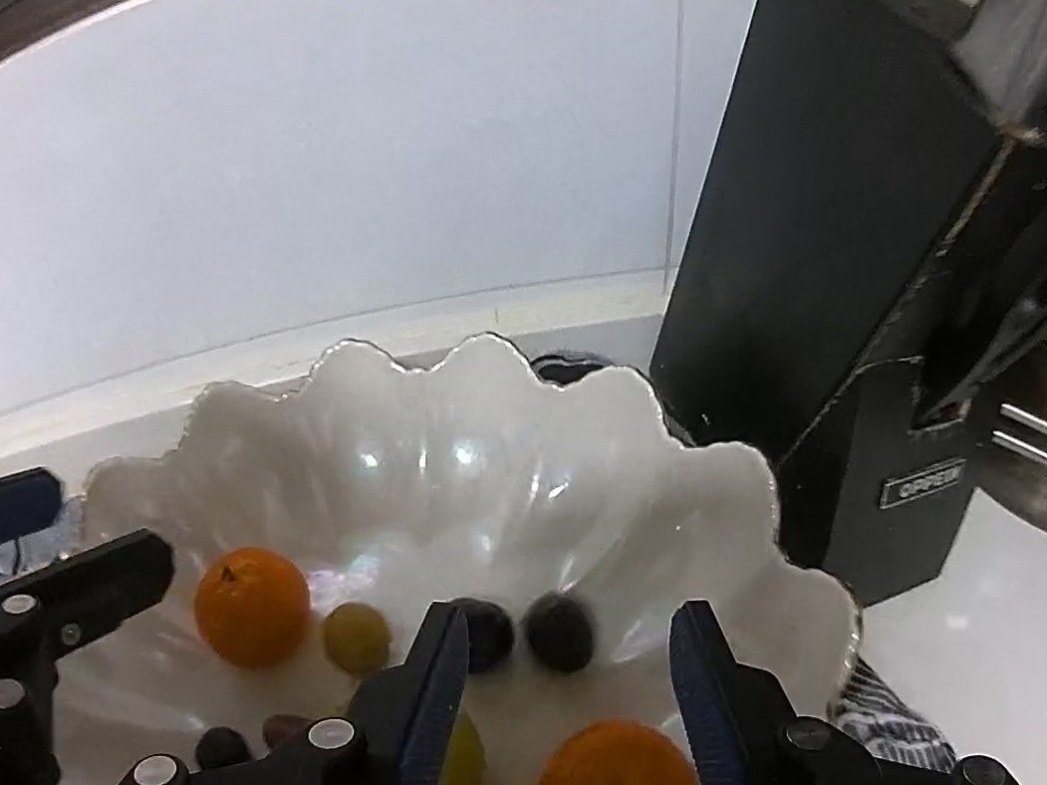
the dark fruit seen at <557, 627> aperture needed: 2.4 cm.
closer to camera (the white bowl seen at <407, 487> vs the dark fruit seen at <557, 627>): The dark fruit.
